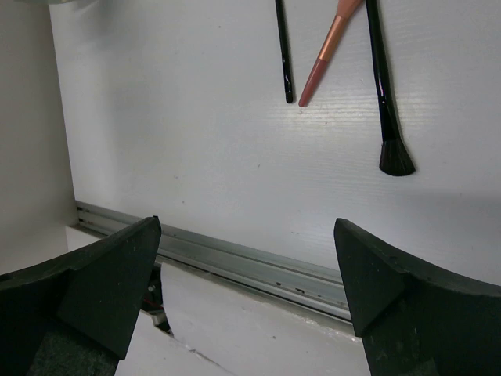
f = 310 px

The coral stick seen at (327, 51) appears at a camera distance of 29.3cm.
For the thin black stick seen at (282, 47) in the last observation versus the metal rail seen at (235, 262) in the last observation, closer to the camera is the thin black stick.
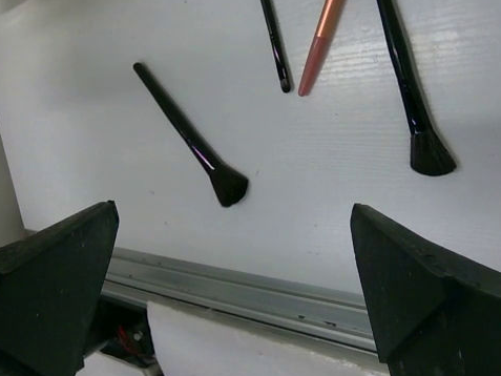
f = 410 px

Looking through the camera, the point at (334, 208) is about 35.2cm away.
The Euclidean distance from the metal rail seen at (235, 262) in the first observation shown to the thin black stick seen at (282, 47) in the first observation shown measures 28.5cm.
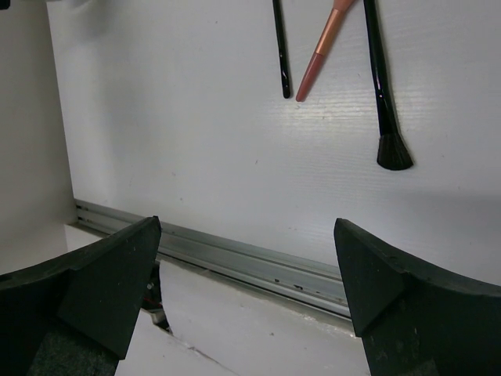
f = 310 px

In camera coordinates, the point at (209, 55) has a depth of 38.9cm.
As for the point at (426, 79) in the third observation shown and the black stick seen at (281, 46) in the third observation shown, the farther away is the black stick seen at (281, 46) in the third observation shown.
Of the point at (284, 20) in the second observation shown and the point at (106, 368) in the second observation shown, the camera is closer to the point at (284, 20) in the second observation shown.
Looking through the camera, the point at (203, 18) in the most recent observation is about 38.5cm away.
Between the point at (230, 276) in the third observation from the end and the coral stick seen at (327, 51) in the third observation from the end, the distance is 32.3cm.
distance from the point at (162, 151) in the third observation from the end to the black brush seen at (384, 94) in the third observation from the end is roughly 33.9cm
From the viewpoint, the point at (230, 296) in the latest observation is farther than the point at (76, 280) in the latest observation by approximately 34.9cm.
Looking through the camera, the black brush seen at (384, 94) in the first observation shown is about 26.7cm away.
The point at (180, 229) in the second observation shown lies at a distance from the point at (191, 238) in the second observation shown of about 1.8cm.
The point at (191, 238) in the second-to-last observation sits 47.5cm from the camera.
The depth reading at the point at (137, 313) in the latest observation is 12.1cm.
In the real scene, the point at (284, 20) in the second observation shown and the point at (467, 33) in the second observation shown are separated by 13.9cm, point to point.
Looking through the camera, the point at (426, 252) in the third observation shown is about 27.1cm away.
